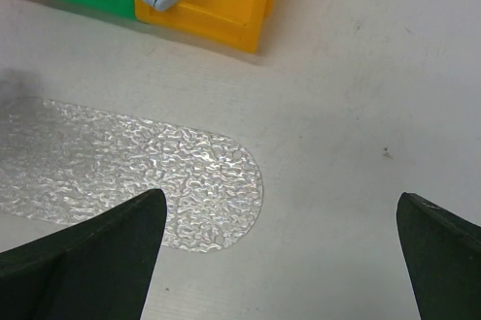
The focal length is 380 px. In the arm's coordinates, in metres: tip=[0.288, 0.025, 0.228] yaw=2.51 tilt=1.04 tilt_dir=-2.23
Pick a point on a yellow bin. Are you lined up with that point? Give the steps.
Yellow bin: at (241, 3)
Spot straight below the gripper: (273, 213)
Error right in the picture ≈ -0.035 m
Error up in the picture ≈ 0.221 m
Picture right, in the arm's axes = (cos(yaw), sin(yaw)) = (cos(2.51), sin(2.51)) = (-0.807, 0.590)
Picture up, in the arm's axes = (-sin(yaw), cos(yaw)) = (-0.590, -0.807)
Move = error right · picture right + error up · picture up = -0.035 · (-0.807, 0.590) + 0.221 · (-0.590, -0.807) = (-0.102, -0.199) m
New position = tip + move = (0.288, 0.025) + (-0.102, -0.199) = (0.186, -0.174) m
Length of the move = √((-0.102)² + (-0.199)²) = 0.224 m
Lined up (within 0.02 m)? 0.224 ≥ 0.02, so no
